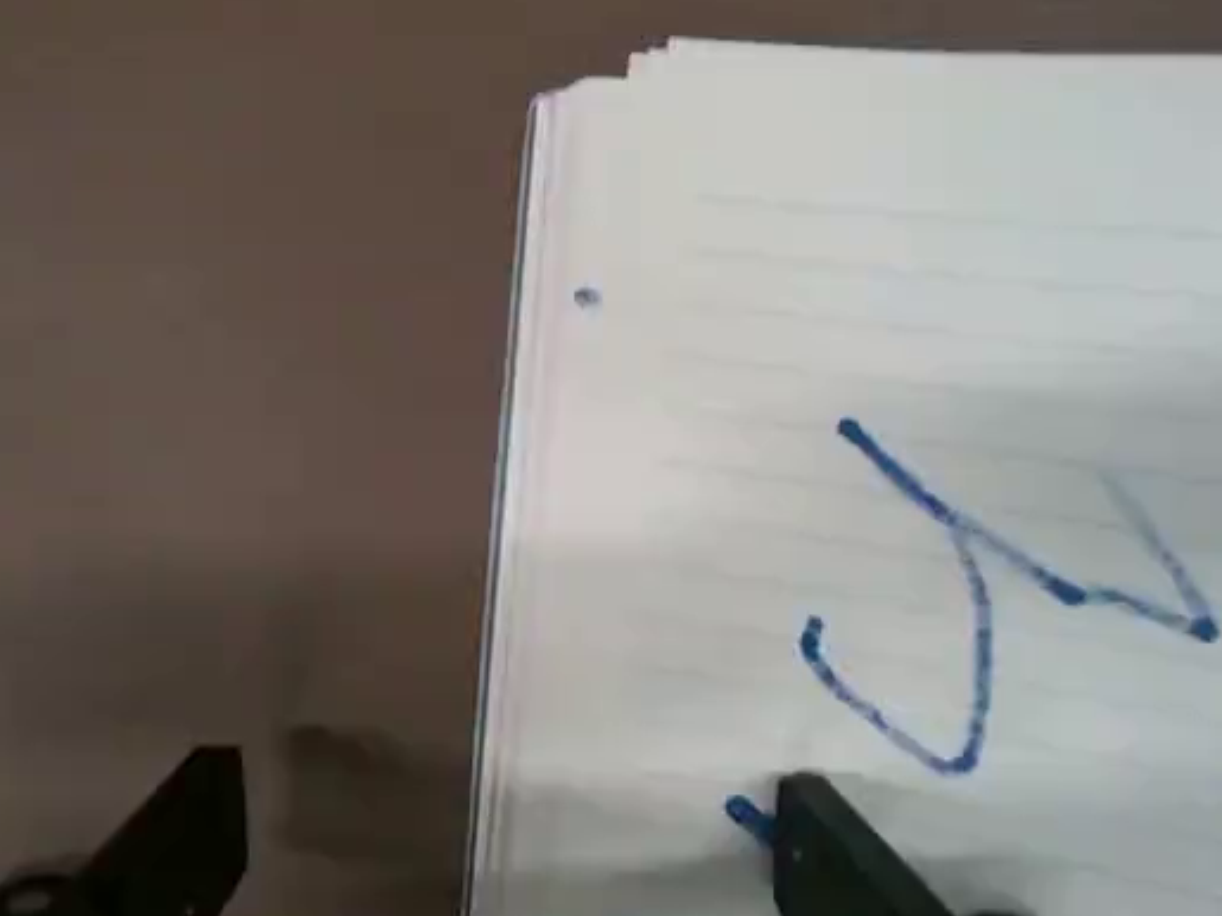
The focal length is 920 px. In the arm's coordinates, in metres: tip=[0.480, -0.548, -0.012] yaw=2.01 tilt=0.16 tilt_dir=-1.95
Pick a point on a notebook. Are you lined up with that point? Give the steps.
Notebook: at (909, 490)
Going straight down, the gripper lands at: (520, 764)
Gap right in the picture ≈ 0.060 m
Gap up in the picture ≈ 0.048 m
Picture right, in the arm's axes = (cos(yaw), sin(yaw)) = (cos(2.01), sin(2.01)) = (-0.425, 0.905)
Picture up, in the arm's axes = (-sin(yaw), cos(yaw)) = (-0.905, -0.425)
Move = gap right * picture right + gap up * picture up = 0.060 * (-0.425, 0.905) + 0.048 * (-0.905, -0.425) = (-0.069, 0.034) m
New position = tip + move = (0.480, -0.548) + (-0.069, 0.034) = (0.411, -0.514) m
Length of the move = sqrt((-0.069)^2 + 0.034^2) = 0.077 m
Lined up (within 0.02 m)? 0.077 >= 0.02, so no
